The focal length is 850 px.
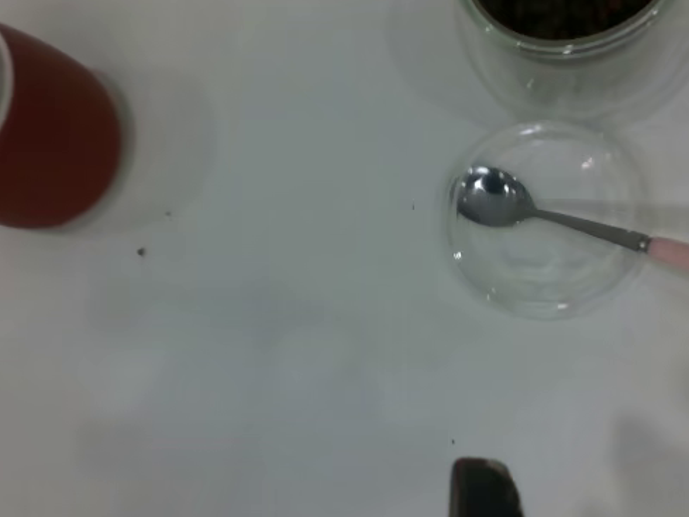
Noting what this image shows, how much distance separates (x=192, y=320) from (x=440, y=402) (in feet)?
0.43

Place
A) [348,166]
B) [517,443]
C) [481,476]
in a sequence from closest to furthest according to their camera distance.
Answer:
[481,476]
[517,443]
[348,166]

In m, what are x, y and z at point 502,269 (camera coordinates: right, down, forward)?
(0.071, 0.005, 0.387)

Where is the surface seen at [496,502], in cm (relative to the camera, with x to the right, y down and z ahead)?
(1.9, 3.1, 10.9)

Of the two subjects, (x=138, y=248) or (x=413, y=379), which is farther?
(x=138, y=248)

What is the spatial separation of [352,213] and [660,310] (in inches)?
5.69

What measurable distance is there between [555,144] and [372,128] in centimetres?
8.7

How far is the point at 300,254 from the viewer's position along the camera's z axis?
41.9 cm

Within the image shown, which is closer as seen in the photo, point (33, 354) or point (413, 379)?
point (413, 379)

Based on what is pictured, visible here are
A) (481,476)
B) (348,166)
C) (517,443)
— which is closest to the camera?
(481,476)

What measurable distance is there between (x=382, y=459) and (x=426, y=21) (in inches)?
8.31

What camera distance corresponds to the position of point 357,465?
1.283ft

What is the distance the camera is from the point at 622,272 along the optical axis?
1.220ft

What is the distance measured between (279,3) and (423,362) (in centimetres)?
20.2

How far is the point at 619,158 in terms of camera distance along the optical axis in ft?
1.25

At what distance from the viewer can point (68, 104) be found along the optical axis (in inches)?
16.62

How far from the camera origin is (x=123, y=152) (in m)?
0.46

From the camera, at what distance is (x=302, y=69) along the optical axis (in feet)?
1.44

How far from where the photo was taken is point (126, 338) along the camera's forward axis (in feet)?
1.44

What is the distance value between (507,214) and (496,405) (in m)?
0.09

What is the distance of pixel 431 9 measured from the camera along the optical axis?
0.42m

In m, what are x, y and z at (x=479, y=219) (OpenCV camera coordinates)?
(0.062, -0.018, 0.394)

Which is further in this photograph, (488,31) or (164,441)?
(164,441)
